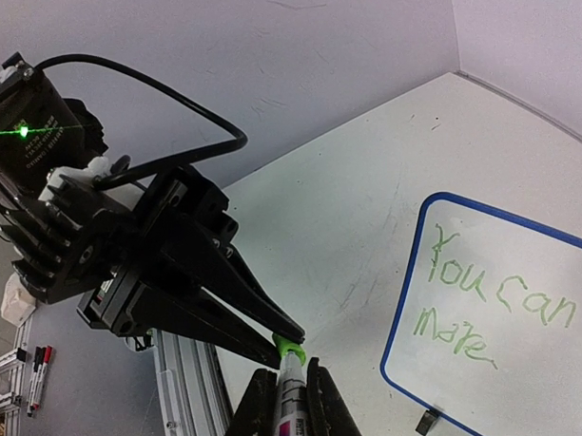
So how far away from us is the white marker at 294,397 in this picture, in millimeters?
77 mm or so.
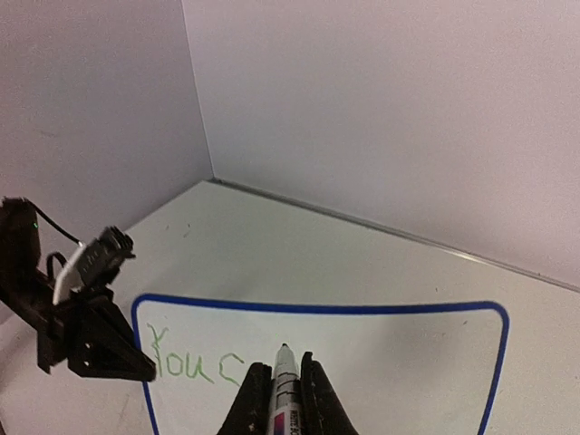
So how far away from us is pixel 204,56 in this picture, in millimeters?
660 mm or so.
